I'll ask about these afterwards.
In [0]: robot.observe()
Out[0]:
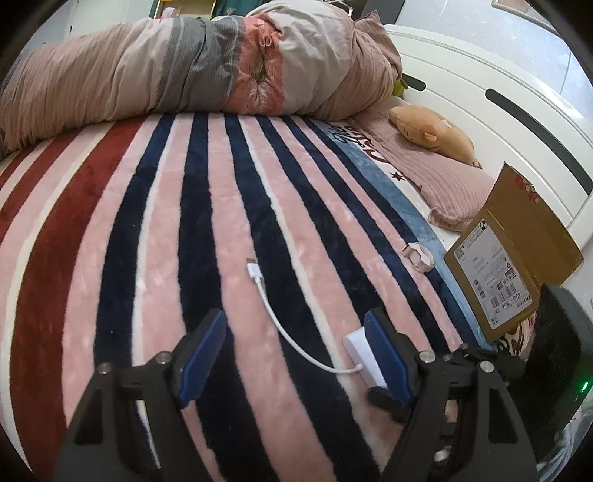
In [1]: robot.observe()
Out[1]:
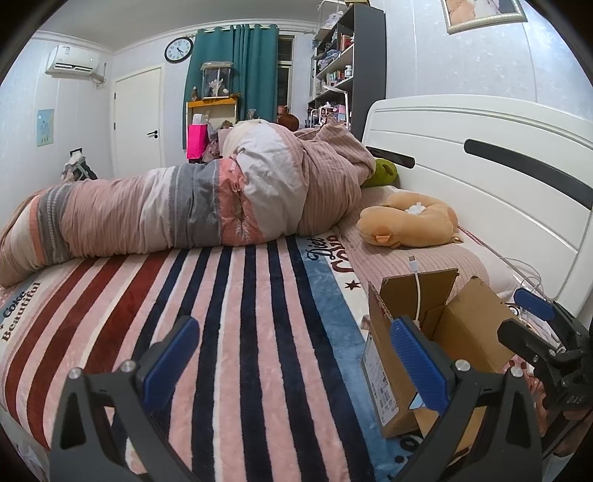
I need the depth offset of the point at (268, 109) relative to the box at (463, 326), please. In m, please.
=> 2.193
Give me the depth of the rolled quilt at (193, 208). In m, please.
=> 0.588
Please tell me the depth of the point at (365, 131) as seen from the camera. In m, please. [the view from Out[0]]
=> 0.569
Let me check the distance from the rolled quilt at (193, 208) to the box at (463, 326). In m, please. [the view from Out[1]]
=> 0.674
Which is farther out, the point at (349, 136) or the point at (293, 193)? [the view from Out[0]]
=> point at (349, 136)
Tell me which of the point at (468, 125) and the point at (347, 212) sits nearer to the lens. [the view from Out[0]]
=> point at (347, 212)
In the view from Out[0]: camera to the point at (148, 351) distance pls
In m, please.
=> 0.117
